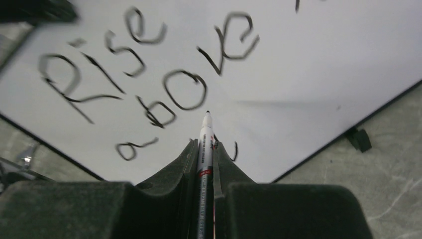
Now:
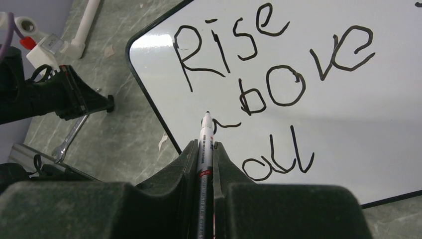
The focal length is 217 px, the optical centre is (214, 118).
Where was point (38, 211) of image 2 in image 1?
on the gripper
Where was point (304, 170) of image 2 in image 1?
hidden
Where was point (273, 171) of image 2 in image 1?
hidden
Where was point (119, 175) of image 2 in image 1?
hidden
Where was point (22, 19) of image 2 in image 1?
out of view
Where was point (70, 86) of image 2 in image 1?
hidden
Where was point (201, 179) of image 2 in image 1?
on the gripper
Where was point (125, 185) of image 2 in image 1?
on the gripper
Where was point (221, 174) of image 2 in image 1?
on the gripper
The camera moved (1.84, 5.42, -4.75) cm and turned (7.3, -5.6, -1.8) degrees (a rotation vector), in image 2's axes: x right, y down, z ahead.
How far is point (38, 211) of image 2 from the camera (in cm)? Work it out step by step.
In image 1: it moves with the camera, so can't triangulate
Estimated depth ≈ 3.2 cm
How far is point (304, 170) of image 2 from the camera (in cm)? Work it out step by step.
In image 1: hidden, so can't triangulate
Estimated depth ≈ 25.2 cm
